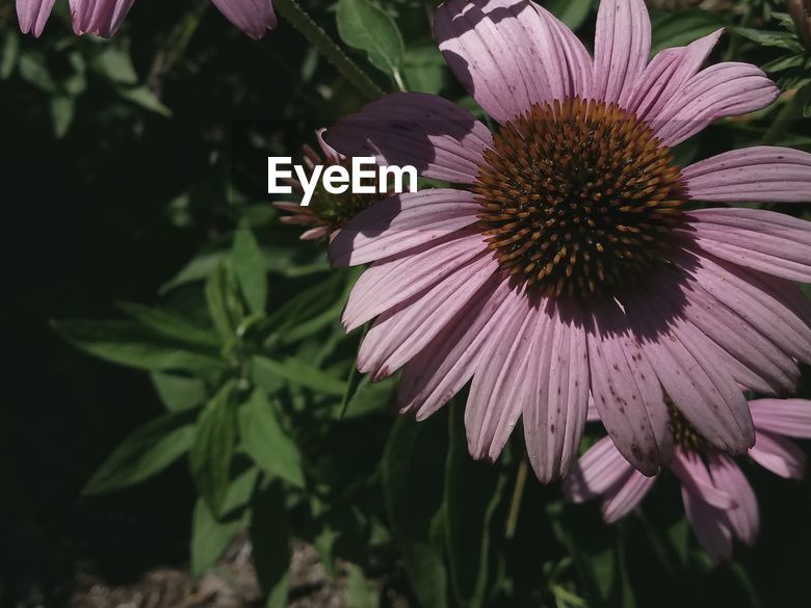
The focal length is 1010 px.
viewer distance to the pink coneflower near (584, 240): 0.165 m
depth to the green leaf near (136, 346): 0.229 m
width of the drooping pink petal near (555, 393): 0.010 m
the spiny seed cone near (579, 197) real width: 0.033 m
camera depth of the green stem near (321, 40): 0.175 m
